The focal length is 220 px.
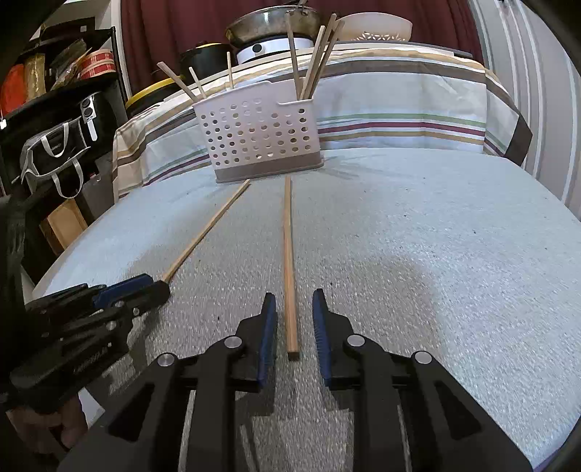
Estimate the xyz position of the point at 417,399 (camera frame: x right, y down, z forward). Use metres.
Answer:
(0.040, 0.049, 0.049)

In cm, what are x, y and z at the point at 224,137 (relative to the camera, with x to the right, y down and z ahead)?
(-10.6, -16.8, 30.7)

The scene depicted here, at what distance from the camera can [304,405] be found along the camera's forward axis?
0.08 metres

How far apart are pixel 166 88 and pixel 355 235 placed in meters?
0.91

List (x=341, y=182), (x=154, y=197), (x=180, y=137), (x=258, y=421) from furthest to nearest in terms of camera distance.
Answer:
1. (x=180, y=137)
2. (x=154, y=197)
3. (x=341, y=182)
4. (x=258, y=421)

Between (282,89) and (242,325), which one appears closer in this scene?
(242,325)

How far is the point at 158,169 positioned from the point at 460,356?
2.641ft

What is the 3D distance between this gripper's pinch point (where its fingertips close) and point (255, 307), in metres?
0.03

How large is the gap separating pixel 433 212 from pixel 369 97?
0.35 m

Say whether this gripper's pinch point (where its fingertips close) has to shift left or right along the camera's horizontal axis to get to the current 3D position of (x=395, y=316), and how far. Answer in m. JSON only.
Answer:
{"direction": "right", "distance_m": 0.057}

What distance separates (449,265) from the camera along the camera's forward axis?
12.7 cm

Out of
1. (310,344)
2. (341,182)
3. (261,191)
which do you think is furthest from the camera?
(261,191)

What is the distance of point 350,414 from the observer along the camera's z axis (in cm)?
7.6

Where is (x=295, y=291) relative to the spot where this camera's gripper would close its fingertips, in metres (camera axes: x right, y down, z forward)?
(0.001, -0.007, 0.012)

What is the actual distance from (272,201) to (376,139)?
33.5cm

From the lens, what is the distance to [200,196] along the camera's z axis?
1.042 ft

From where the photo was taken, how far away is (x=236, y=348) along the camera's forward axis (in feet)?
0.24

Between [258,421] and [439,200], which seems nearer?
[258,421]

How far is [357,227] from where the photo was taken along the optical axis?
181mm

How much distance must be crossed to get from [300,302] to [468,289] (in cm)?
11.1

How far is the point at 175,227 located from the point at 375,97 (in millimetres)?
452

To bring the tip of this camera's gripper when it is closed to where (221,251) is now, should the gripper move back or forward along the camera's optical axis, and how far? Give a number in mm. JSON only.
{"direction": "forward", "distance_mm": 62}

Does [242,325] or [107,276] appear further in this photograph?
[107,276]

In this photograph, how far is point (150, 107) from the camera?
580 mm

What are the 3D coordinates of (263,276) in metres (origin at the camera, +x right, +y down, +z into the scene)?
(-0.020, 0.022, 0.157)

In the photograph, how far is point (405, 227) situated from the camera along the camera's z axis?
168 mm

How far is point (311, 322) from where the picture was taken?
4.74 inches
